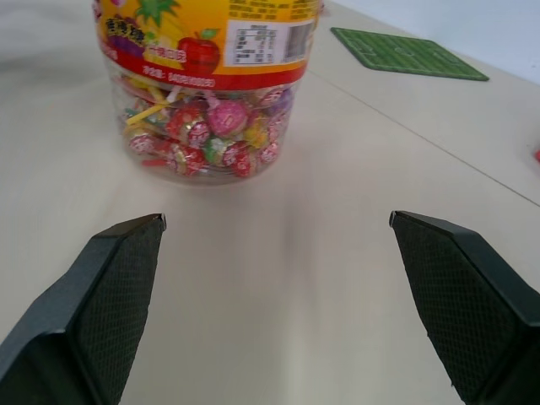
the depth at the yellow label near (212, 38)? approx. 0.149 meters
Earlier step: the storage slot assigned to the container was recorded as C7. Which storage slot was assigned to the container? The container was assigned to slot C7.
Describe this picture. A gripper's two dark fingers reach over a pale table, with a labelled jar of colourful sweets beyond them and a flat green item near the back.
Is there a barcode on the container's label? Yes, there is a barcode on a white patch of the label.
Depth reading at point (201, 175)? approx. 0.210 meters
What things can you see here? I can see a clear jar of wrapped candies, a flat green piece with white markings, a pale tabletop and two dark gripper fingers.
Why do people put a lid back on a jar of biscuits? A closed lid keeps out moist air, so the biscuits stay crisp for longer.
